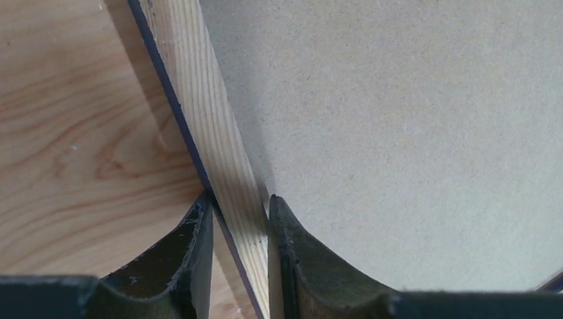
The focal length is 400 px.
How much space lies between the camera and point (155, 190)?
140mm

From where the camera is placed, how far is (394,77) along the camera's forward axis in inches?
6.58

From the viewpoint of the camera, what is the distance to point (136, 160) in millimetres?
131

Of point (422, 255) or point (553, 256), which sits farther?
point (553, 256)

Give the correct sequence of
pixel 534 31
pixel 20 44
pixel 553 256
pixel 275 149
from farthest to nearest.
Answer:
pixel 553 256 > pixel 534 31 > pixel 275 149 > pixel 20 44

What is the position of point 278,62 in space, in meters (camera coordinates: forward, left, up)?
(0.138, 0.001, 0.034)

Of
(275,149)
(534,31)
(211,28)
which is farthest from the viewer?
(534,31)

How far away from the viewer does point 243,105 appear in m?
0.138

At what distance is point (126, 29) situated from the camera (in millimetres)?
112

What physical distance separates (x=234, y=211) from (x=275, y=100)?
1.74 inches

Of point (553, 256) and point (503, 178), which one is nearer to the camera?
point (503, 178)

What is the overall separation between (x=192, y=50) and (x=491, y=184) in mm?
190

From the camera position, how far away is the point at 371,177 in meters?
0.183

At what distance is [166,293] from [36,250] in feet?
0.307

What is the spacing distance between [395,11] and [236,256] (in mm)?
114

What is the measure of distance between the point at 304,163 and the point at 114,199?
73mm

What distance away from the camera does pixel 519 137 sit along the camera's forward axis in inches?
9.02

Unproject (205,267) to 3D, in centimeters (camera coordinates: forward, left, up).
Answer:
(10.9, 2.1, -3.0)

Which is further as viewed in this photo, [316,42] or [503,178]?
[503,178]

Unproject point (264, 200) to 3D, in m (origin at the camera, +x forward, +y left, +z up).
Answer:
(0.158, 0.007, -0.016)

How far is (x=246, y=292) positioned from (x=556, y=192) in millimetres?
219

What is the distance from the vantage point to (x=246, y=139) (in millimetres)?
144

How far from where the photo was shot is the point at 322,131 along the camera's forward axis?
0.159 m
